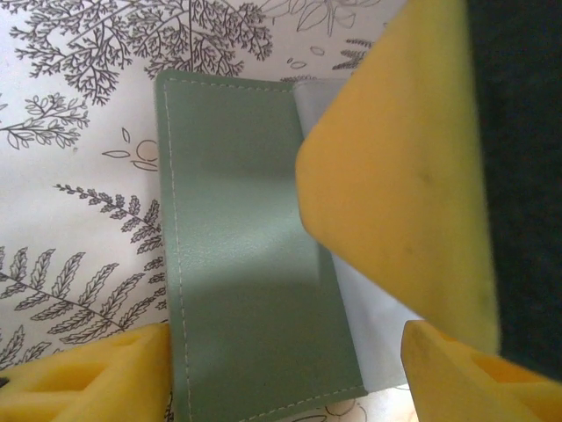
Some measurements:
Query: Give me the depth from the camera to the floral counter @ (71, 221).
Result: Looks like 100 millimetres.
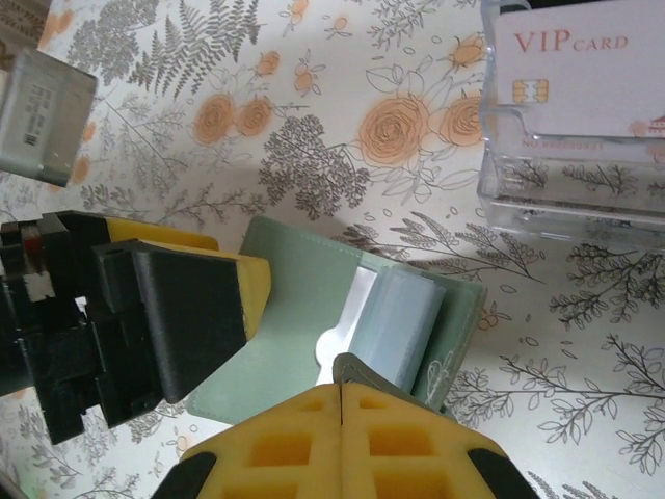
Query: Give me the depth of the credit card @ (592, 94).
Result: Looks like 131 millimetres.
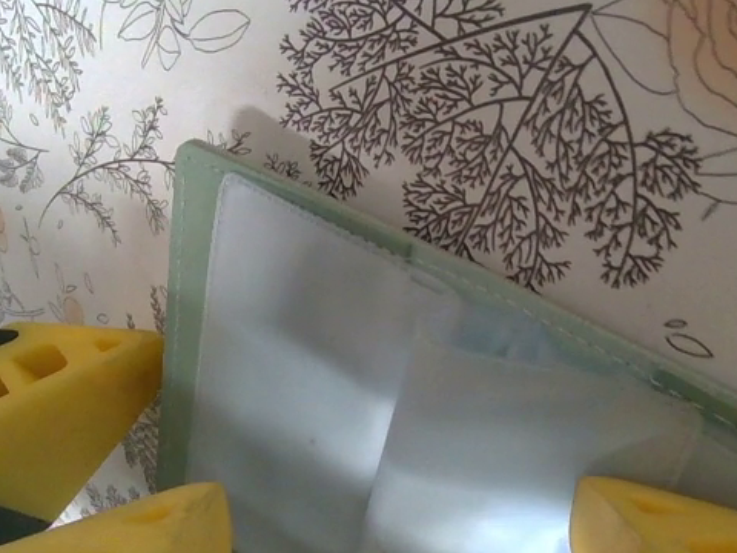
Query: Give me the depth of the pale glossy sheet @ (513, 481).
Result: Looks like 96 millimetres.
